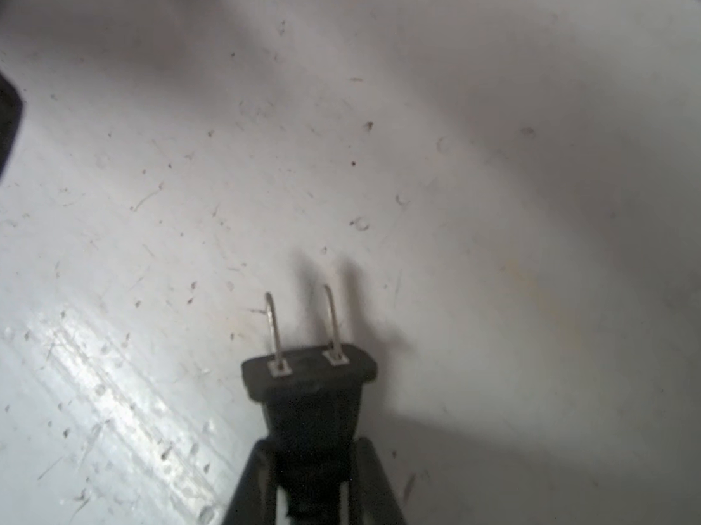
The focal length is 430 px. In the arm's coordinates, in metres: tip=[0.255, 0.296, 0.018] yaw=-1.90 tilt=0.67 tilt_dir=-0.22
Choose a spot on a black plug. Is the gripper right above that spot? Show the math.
Black plug: at (305, 384)
Spot straight below the gripper: (315, 460)
Gap right in the picture ≈ -0.002 m
Gap up in the picture ≈ 0.017 m
Picture right, in the arm's axes = (cos(yaw), sin(yaw)) = (cos(-1.90), sin(-1.90)) = (-0.323, -0.946)
Picture up, in the arm's axes = (-sin(yaw), cos(yaw)) = (0.946, -0.323)
Move = gap right × picture right + gap up × picture up = -0.002 × (-0.323, -0.946) + 0.017 × (0.946, -0.323) = (0.017, -0.004) m
New position = tip + move = (0.255, 0.296) + (0.017, -0.004) = (0.272, 0.292) m
Length of the move = √(0.017² + (-0.004)²) = 0.017 m
Lined up (within 0.02 m)? 0.017 < 0.02, so yes
